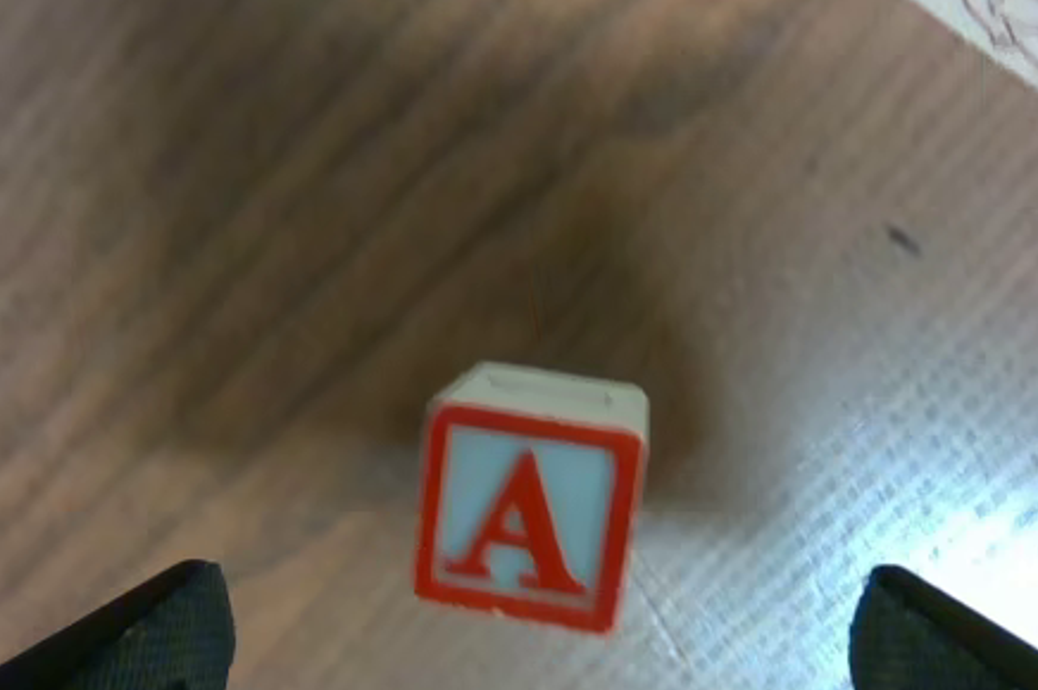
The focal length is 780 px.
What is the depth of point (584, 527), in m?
0.104
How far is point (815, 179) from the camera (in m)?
0.124
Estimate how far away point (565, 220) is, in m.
0.130
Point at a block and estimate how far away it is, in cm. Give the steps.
Position in the image: (536, 434)
Endpoints: (425, 478), (635, 512)
Size in pixels = sqrt((635 - 425)^2 + (512 - 478)^2) = 213 px
Real size: about 2.9 cm
Distance from the camera = focal length * real size / size in pixels = 780 * 2.9 / 213 = 10.6 cm
